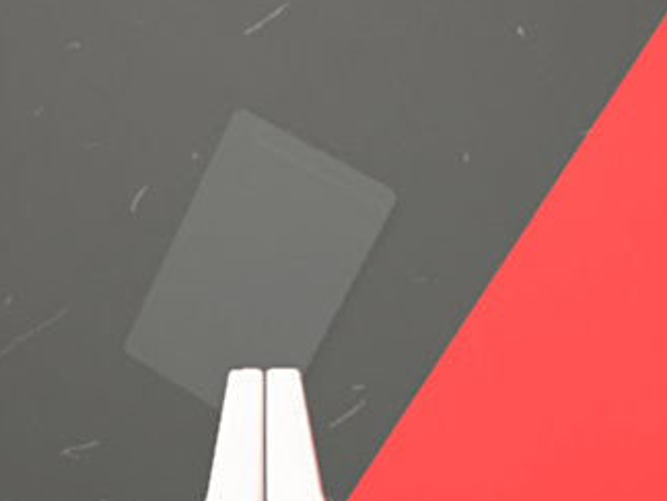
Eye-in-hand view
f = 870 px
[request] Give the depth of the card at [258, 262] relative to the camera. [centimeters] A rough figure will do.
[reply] about 26 cm
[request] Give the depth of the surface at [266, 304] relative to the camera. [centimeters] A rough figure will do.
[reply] about 26 cm
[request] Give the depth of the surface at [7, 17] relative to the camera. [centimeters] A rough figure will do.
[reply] about 26 cm
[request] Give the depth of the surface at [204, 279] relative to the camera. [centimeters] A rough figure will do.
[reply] about 26 cm
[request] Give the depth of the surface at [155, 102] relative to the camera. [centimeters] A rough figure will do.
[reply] about 26 cm
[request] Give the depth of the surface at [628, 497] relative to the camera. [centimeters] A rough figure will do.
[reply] about 25 cm
